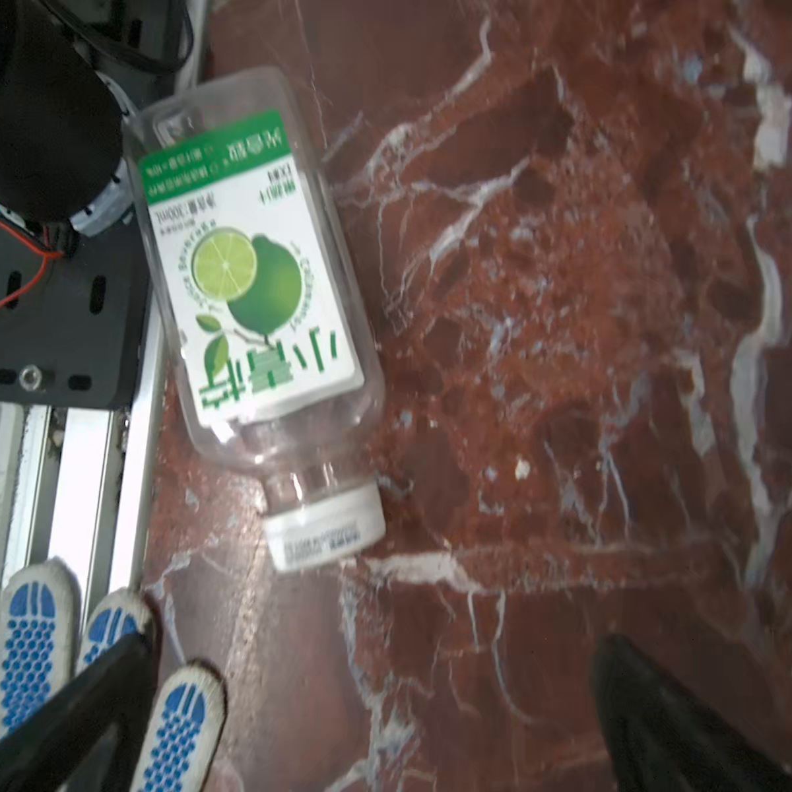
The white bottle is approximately 6.5 centimeters in width.
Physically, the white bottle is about 15.8 centimeters in length.
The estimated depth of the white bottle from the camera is 14.3 centimeters.
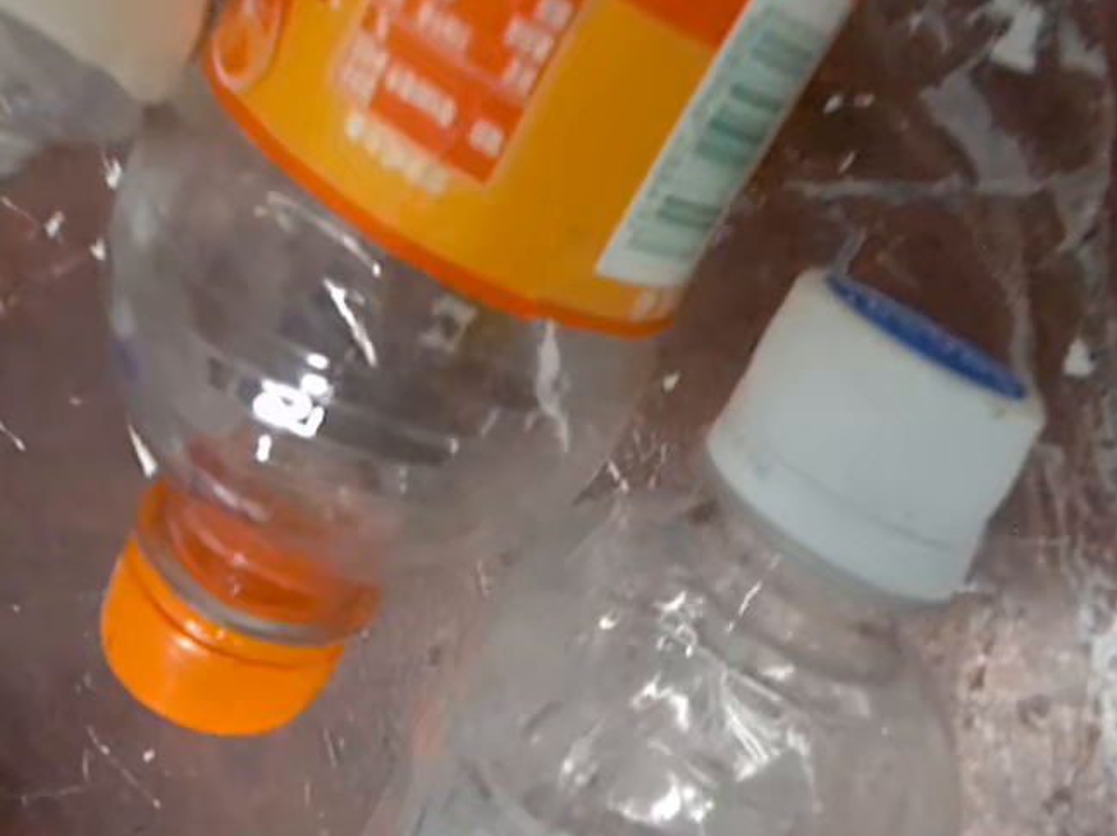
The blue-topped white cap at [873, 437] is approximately 2.9 centimeters in width.
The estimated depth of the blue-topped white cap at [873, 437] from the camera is 11.6 centimeters.
